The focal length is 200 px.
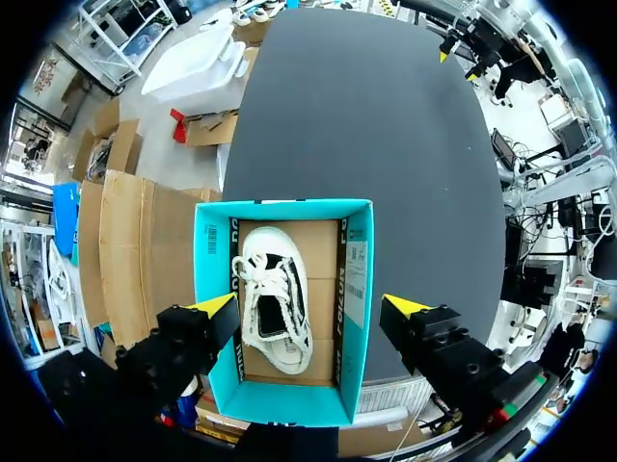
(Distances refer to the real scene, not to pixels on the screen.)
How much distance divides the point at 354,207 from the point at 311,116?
26.0cm

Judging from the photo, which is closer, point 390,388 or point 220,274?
point 220,274

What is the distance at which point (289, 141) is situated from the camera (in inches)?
15.28

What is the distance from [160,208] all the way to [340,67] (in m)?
0.656

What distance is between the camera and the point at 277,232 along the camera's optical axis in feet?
1.079

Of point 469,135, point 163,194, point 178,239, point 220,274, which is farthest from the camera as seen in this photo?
point 178,239

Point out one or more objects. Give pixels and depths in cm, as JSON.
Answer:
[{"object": "shoebox", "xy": [214, 255], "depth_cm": 27.0}, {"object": "shoe", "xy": [274, 298], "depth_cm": 27.7}]

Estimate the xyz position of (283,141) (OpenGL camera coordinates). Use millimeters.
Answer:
(-54, 174, -389)

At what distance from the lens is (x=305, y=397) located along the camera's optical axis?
27.7cm

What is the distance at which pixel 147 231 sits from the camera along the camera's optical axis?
0.450 metres

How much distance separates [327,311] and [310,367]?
0.426ft

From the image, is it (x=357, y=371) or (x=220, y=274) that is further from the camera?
(x=220, y=274)

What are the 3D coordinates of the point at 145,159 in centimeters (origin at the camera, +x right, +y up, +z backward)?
(-135.5, 54.9, -119.8)

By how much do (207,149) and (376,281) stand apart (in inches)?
52.32

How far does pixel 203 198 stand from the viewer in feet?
2.596

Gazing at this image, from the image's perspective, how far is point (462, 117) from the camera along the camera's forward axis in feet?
1.260

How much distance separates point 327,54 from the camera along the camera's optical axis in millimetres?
409

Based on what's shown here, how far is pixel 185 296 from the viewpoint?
634 mm
